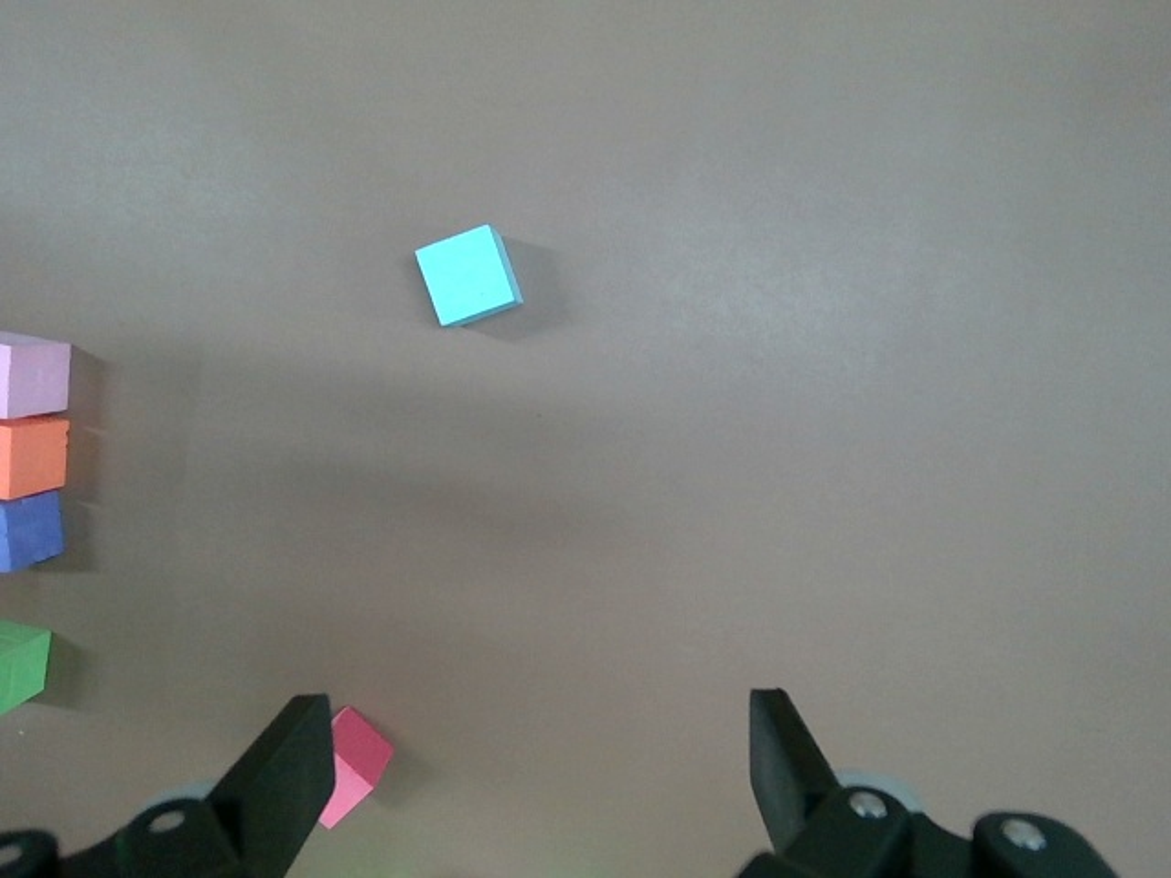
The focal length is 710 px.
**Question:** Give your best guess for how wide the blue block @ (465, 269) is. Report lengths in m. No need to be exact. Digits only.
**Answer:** 0.06

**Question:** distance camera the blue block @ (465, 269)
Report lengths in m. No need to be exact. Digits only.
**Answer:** 0.52

